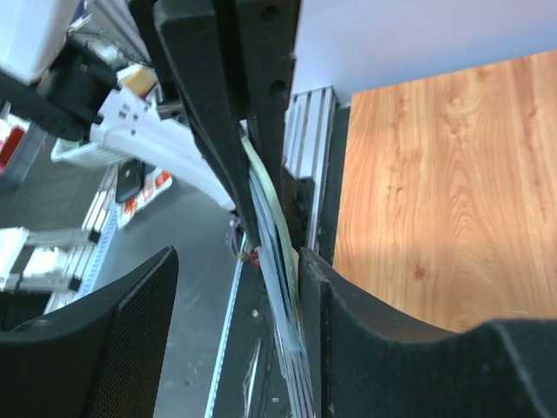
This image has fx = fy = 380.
closer to camera: pixel (x=40, y=167) or pixel (x=147, y=340)? -> pixel (x=147, y=340)
Farther one, pixel (x=359, y=37) or pixel (x=157, y=212)? -> pixel (x=157, y=212)
Can you tell if pixel (x=350, y=140) is closer to the camera than pixel (x=180, y=83)? -> no
Quick one: depth of pixel (x=429, y=21) (inches)? -> around 23.0 inches
